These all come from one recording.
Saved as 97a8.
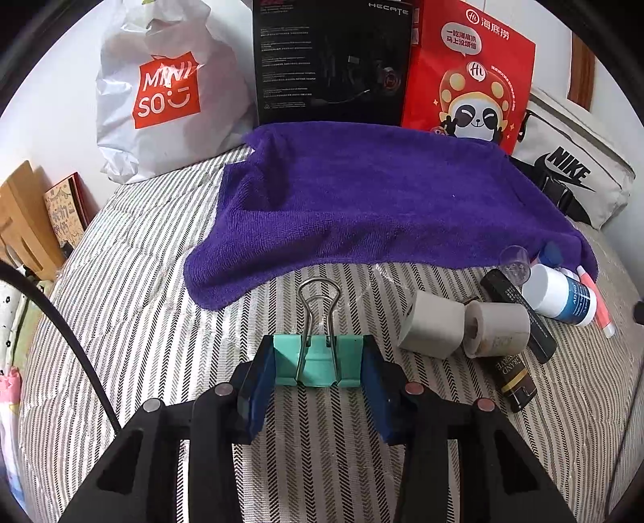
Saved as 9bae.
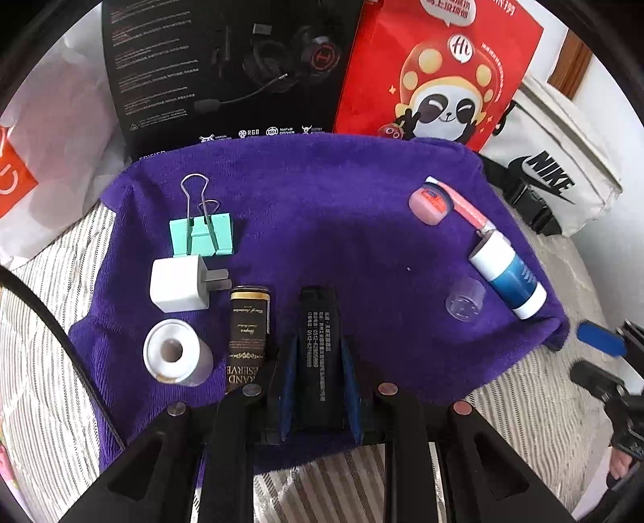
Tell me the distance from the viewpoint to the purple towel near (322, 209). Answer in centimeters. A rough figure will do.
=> ~18 cm
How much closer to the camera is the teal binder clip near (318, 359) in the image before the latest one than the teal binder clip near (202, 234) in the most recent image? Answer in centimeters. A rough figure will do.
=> 3 cm
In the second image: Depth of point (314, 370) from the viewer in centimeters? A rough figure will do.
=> ~11 cm
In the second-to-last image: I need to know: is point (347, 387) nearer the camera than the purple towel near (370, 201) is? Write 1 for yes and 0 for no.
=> 1
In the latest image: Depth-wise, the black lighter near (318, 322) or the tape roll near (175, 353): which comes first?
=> The tape roll
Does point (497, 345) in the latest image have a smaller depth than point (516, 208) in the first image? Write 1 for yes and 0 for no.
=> 1
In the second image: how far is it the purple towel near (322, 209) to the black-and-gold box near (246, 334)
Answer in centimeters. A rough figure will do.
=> ~11 cm
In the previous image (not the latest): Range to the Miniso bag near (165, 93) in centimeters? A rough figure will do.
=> ~17 cm
